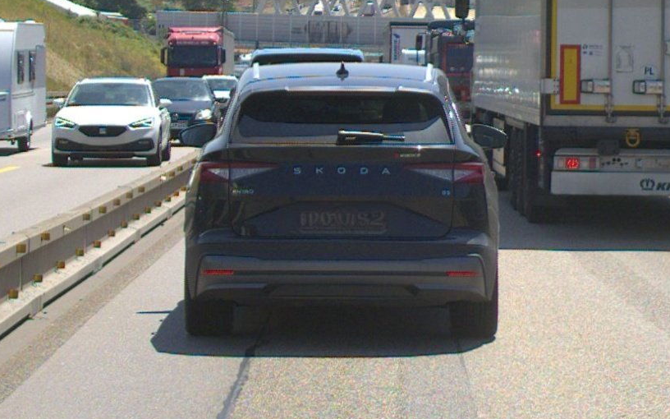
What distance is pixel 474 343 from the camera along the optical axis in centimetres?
1617

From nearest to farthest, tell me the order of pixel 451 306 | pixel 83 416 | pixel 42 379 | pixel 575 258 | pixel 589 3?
pixel 83 416 < pixel 42 379 < pixel 451 306 < pixel 575 258 < pixel 589 3

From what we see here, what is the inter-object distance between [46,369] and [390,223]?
2.01 metres

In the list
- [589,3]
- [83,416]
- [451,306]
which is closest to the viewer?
[83,416]

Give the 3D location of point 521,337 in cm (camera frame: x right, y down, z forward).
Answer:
(105, 71, 1581)

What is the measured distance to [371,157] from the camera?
49.7ft

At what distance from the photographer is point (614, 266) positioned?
2302 centimetres

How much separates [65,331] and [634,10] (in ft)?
35.7

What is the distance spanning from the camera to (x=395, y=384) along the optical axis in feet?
46.0

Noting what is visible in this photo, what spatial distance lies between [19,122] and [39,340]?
36.4m

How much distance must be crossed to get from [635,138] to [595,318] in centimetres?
848

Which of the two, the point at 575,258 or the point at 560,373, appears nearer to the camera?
the point at 560,373

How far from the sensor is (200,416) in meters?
12.6

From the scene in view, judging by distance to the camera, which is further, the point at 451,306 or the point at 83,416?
the point at 451,306

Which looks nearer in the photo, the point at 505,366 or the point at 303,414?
the point at 303,414

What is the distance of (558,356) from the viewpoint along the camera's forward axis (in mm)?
15521

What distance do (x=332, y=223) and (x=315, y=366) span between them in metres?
0.82

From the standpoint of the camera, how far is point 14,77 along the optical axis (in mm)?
50271

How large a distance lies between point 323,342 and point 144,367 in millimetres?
1813

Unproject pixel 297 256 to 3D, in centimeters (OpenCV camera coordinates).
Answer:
(-20, 25, 1511)

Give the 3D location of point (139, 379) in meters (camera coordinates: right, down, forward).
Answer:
(-0.99, 0.85, 14.28)

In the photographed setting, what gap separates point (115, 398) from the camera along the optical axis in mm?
13471

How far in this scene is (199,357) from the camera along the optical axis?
1528 centimetres
